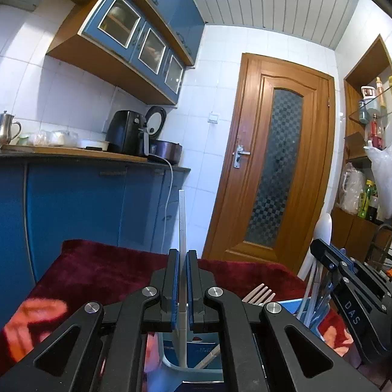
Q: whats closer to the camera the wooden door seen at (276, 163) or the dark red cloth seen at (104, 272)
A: The closer one is the dark red cloth.
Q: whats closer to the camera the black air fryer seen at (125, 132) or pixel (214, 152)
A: The closer one is the black air fryer seen at (125, 132).
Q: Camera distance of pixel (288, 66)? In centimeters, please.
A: That's 118.8 centimeters.
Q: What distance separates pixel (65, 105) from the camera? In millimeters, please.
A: Its depth is about 792 millimeters.
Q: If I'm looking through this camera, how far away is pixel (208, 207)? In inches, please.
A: Depth: 59.7 inches.
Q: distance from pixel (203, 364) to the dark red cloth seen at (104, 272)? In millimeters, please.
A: Looks like 250 millimeters.
